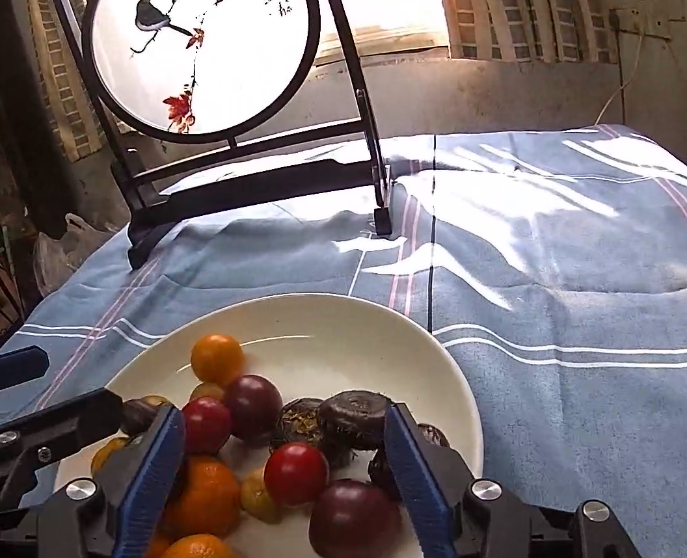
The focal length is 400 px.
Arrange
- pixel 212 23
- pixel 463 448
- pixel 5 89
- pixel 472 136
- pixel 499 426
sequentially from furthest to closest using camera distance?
pixel 5 89, pixel 472 136, pixel 212 23, pixel 499 426, pixel 463 448

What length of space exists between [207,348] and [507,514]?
22.8cm

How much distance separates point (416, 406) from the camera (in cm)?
21.7

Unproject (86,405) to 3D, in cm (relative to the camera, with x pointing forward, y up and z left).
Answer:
(11.4, -4.4, 8.9)

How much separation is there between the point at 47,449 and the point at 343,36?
0.435 m

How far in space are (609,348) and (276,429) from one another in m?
0.229

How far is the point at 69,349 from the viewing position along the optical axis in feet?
1.179

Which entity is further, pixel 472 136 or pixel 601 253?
pixel 472 136

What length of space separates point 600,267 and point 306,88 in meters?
1.012

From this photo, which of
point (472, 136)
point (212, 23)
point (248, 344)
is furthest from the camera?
point (472, 136)

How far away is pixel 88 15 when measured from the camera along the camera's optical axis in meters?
0.349

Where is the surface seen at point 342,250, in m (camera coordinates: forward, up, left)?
(0.418, 0.030, 0.001)

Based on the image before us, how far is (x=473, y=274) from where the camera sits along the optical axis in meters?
0.332

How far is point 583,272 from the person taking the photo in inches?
11.98

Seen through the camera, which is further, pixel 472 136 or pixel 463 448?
pixel 472 136

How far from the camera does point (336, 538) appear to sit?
0.142 meters

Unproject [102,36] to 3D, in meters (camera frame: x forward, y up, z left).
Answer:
(0.372, 0.320, 0.288)

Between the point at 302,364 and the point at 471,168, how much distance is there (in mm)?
385

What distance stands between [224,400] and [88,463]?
114mm

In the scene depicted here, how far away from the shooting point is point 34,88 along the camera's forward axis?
3.713 feet

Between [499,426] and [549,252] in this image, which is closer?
[499,426]

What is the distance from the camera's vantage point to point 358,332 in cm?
26.5

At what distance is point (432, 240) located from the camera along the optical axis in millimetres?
390
